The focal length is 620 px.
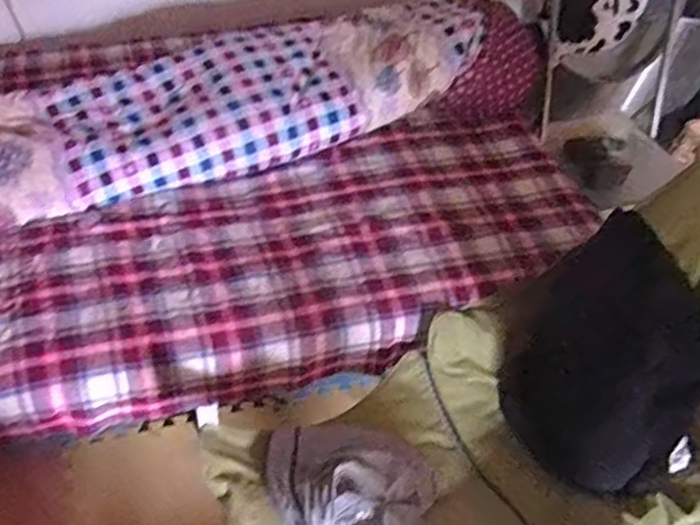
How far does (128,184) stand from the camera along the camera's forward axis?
52.60 inches

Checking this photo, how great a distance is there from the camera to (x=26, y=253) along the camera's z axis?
122.2 cm

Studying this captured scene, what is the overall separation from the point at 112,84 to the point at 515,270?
100.5 cm

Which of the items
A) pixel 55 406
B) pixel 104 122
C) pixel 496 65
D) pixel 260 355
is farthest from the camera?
pixel 496 65

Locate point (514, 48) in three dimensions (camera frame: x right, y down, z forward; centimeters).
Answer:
(38.3, -50.6, 157.9)

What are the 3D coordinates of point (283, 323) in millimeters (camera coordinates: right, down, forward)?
(-139, 126, 1244)

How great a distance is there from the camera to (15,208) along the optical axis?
125.2 centimetres

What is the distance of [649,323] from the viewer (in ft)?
3.96

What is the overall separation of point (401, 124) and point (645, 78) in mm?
827

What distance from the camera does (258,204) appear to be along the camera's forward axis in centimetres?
142.1

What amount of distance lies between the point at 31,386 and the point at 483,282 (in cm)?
93.6

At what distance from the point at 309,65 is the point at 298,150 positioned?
22.1 cm

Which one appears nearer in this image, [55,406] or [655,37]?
[55,406]

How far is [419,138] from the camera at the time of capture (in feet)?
5.16

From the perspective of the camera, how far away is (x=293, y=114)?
1.44 metres

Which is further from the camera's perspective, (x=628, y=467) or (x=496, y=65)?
(x=496, y=65)

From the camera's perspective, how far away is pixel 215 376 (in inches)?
46.94

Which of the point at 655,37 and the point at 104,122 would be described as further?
the point at 655,37

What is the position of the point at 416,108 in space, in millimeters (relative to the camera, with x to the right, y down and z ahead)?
(153, -371, 1566)

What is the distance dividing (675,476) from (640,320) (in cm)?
28.6

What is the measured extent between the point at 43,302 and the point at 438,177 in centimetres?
92.9

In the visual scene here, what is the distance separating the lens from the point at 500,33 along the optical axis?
156.7 cm

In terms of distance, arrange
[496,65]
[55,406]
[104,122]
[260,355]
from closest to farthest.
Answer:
[55,406] < [260,355] < [104,122] < [496,65]
